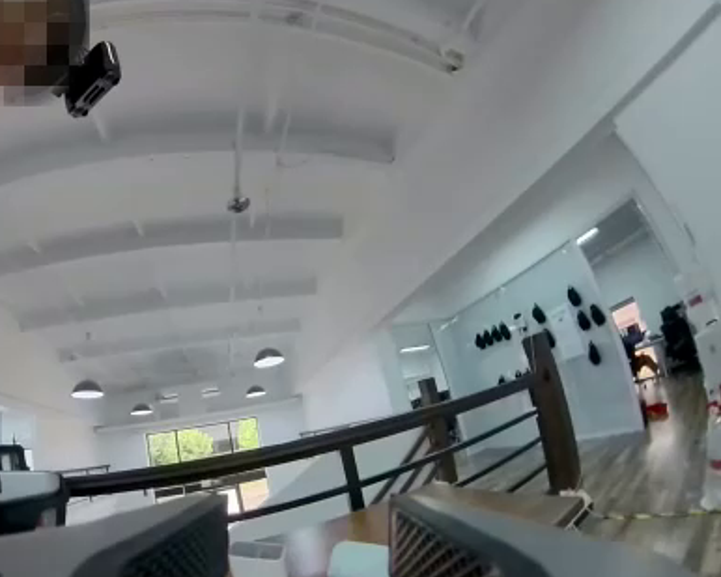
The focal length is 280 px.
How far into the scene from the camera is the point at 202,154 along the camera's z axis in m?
2.258

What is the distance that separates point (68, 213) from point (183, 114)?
1.777 m

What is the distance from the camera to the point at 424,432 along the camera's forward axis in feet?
9.184

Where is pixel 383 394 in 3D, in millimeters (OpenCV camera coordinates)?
(375, 1521, 3896)

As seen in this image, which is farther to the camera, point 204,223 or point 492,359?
point 492,359

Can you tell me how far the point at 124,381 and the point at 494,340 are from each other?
761.9 centimetres

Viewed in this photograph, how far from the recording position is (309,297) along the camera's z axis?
537.8cm

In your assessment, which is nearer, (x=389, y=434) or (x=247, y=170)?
(x=389, y=434)

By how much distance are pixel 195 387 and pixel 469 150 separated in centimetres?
679.2

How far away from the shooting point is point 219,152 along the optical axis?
2.323m

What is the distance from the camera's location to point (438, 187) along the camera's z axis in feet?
8.758

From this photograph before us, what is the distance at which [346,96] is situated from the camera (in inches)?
98.12

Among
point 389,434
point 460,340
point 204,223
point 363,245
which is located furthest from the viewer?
point 460,340

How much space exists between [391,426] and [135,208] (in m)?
3.409

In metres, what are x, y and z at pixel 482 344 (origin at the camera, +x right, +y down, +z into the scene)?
(2.011, 0.843, 4.469)

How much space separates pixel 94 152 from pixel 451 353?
5457mm

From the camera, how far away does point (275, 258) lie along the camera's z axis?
4.264 meters

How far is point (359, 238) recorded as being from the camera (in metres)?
3.981

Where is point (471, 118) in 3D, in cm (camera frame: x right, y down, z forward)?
(94.7, -142.7, 226.1)

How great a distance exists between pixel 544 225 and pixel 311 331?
4.410 m

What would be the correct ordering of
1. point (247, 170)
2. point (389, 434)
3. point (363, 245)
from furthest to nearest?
point (363, 245) > point (247, 170) > point (389, 434)

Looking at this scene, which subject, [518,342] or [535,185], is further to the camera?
[518,342]

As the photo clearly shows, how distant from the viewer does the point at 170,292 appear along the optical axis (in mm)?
3930
